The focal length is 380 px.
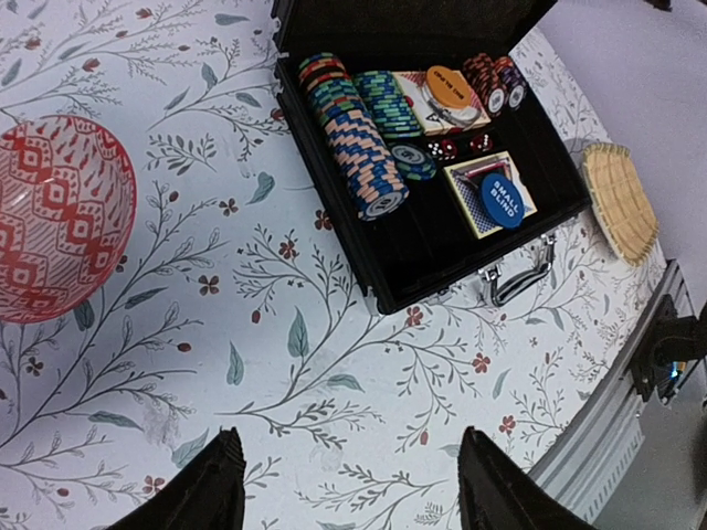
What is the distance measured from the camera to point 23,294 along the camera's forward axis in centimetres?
15.8

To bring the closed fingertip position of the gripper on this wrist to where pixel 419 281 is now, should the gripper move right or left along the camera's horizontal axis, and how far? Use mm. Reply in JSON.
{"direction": "right", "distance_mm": 45}

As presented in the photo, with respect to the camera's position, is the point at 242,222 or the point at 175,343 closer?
the point at 175,343

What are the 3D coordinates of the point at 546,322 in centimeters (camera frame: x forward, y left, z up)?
(32.8, -19.0, -6.1)

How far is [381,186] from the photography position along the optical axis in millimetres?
240

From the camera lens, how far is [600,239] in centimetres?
40.6

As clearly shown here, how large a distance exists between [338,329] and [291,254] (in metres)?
0.06

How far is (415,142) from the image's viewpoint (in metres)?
0.30

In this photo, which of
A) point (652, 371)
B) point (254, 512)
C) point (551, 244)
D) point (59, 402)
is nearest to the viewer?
point (59, 402)

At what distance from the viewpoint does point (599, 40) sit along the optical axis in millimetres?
470

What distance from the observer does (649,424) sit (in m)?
0.37

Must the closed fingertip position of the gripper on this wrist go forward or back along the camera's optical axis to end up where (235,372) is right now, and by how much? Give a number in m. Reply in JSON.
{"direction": "forward", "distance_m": 0.124}

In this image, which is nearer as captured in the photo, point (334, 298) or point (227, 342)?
point (227, 342)

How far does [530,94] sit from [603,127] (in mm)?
266

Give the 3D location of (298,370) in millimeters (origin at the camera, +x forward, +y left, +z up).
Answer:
(233, 33, -71)

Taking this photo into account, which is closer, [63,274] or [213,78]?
[63,274]

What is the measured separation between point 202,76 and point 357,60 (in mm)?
126

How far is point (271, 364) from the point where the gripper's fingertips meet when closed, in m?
0.14

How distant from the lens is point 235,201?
0.25 m

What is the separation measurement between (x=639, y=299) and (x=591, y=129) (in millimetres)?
269

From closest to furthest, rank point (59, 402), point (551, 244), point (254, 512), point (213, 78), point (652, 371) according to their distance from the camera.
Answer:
point (59, 402), point (254, 512), point (213, 78), point (551, 244), point (652, 371)

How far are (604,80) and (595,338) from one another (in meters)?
0.45

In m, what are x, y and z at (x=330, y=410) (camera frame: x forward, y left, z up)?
(0.233, 0.013, -0.098)

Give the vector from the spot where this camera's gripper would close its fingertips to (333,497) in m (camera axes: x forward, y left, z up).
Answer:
(0.122, 0.012, -0.106)

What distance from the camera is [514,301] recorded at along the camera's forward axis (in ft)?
1.04

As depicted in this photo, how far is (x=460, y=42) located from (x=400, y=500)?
0.42 metres

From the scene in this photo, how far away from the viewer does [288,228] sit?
10.06 inches
